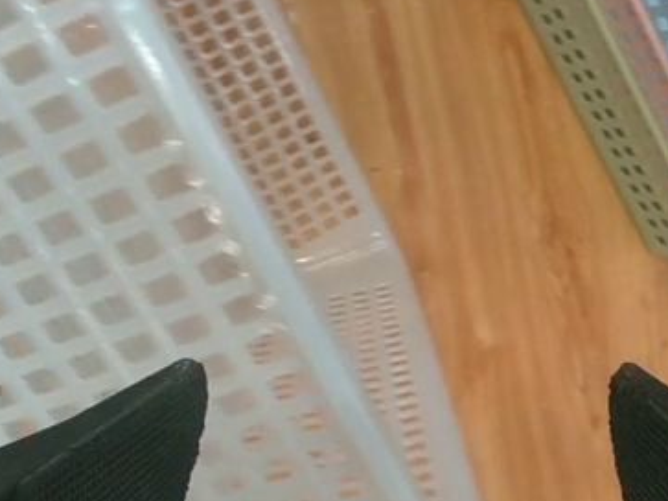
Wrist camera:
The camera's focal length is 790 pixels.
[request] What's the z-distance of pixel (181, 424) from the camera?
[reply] The distance between the camera and pixel (181, 424) comes out to 139 millimetres.
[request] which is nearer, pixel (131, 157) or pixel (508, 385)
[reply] Between pixel (131, 157) and pixel (508, 385), the one more in the foreground is pixel (131, 157).
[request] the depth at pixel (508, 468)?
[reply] The estimated depth of pixel (508, 468) from the camera is 545 millimetres.
